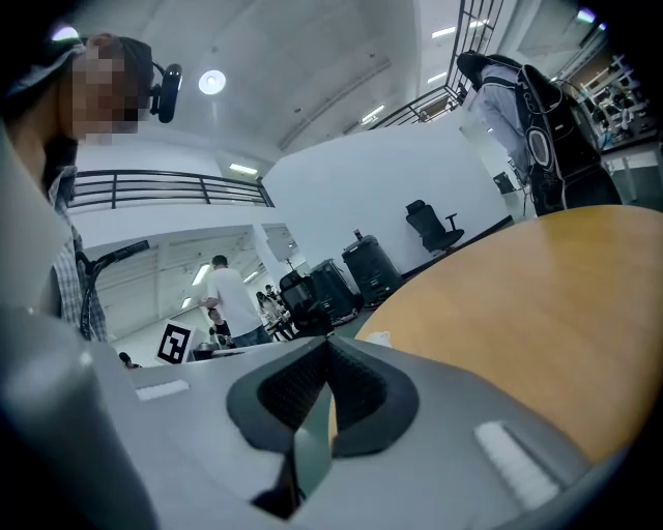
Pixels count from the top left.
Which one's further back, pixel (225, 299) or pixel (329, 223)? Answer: pixel (329, 223)
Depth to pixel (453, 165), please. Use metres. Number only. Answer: 1.8
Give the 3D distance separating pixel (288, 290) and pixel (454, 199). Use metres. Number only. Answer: 2.6
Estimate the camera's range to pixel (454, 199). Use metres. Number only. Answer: 1.9
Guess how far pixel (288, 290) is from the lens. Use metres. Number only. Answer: 1.7
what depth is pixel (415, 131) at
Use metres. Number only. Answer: 1.9
